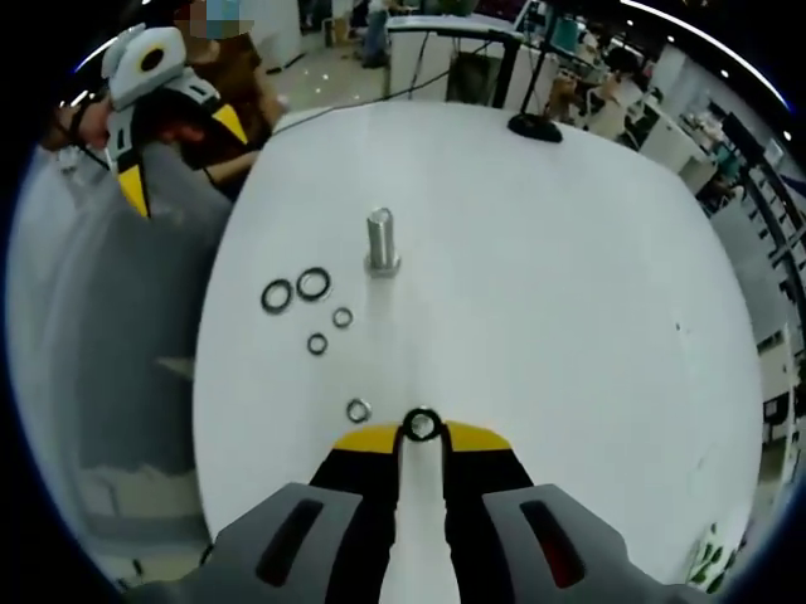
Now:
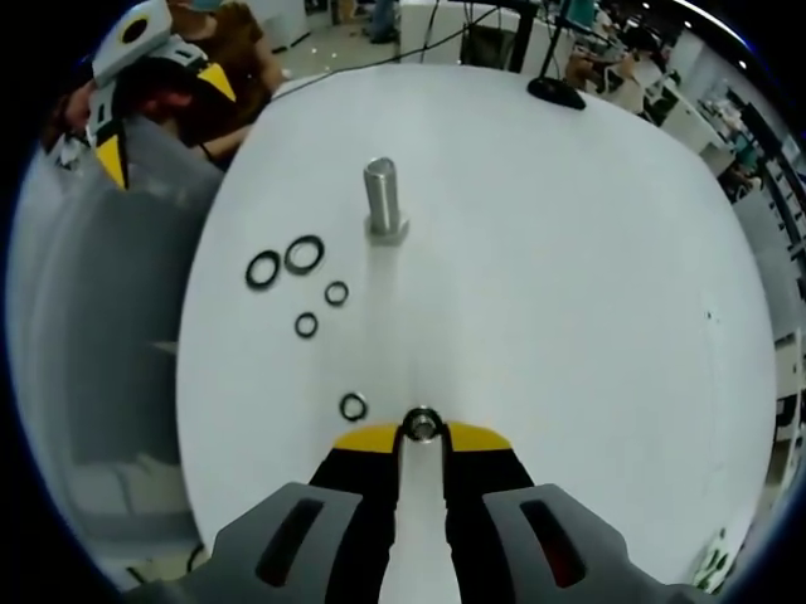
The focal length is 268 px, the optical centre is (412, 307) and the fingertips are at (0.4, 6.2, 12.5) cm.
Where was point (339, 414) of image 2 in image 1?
[345, 417]
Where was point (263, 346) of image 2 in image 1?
[278, 362]
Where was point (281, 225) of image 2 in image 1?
[290, 255]
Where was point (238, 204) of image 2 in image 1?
[249, 235]
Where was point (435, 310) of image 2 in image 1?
[425, 330]
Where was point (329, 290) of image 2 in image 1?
[336, 314]
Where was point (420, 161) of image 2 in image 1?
[410, 203]
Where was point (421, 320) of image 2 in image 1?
[413, 339]
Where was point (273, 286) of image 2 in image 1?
[287, 310]
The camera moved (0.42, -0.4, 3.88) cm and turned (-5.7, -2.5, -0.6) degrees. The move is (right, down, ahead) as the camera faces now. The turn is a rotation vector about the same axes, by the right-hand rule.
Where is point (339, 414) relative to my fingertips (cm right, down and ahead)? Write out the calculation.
Same point in image 1: (345, 417)
Lens distortion: too large to triangulate
Depth by eye ≈ 15.8 cm
Right of the camera ≈ -4.7 cm
Down from the camera ≈ 6.8 cm
From the fingertips = (right, down, depth) − fingertips = (-4.7, 6.8, 15.8) − (0.4, 6.2, 12.5) = (-5.1, 0.6, 3.3) cm
Would the fingertips close on that exact spot? no
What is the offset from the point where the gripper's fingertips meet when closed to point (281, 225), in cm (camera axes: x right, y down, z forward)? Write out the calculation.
Same point in image 1: (290, 255)
Lens distortion: too large to triangulate
Depth by eye ≈ 20.4 cm
Right of the camera ≈ -11.4 cm
Down from the camera ≈ -7.1 cm
From the fingertips = (right, down, depth) − fingertips = (-11.4, -7.1, 20.4) − (0.4, 6.2, 12.5) = (-11.8, -13.3, 7.9) cm
Would the fingertips close on that exact spot? no
